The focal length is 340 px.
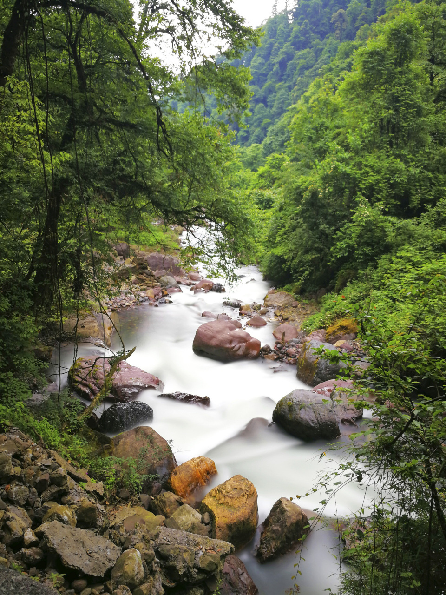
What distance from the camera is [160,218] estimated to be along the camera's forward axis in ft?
25.6

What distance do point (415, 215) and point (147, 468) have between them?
11160 millimetres

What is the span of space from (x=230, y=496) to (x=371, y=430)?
3070 millimetres

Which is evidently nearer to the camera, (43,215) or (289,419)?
(43,215)

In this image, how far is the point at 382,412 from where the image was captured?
2436 mm

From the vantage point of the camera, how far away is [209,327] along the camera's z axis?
1079cm

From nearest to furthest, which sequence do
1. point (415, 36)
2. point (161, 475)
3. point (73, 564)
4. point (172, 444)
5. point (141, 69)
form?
1. point (73, 564)
2. point (141, 69)
3. point (161, 475)
4. point (172, 444)
5. point (415, 36)

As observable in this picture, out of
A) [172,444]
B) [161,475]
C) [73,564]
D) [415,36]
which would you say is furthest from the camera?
[415,36]

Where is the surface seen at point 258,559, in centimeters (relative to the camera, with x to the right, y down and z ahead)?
(46, 344, 449)

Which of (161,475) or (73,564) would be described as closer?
(73,564)

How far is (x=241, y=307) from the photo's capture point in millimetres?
14539

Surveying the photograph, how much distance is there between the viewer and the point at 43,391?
5.84 meters

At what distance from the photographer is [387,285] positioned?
361 inches

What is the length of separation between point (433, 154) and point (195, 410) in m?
11.4

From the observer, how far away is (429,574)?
2492mm

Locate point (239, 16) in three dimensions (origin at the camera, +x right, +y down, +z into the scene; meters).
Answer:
(0.29, -4.88, 5.94)

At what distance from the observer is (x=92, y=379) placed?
7191mm

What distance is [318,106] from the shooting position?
15.9m

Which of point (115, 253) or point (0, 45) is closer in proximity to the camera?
point (0, 45)

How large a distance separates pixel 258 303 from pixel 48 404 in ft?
35.1

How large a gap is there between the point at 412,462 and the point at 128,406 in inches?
224

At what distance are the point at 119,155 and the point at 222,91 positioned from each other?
2.46 meters

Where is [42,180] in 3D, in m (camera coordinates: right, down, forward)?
(-2.53, -1.64, 4.79)
